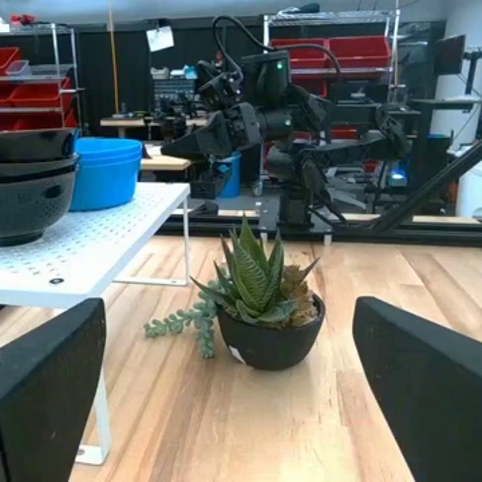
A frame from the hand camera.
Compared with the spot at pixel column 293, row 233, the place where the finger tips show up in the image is lower.
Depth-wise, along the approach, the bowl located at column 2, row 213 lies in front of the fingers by 0.197 m.
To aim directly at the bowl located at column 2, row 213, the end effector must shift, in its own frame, down.
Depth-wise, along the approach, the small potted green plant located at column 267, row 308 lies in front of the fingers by 0.241 m.
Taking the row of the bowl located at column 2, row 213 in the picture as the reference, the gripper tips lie below it.
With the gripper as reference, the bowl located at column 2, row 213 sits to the left.
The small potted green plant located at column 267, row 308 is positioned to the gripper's right.
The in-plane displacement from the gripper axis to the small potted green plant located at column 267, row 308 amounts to 0.052 m right and 0.125 m down.
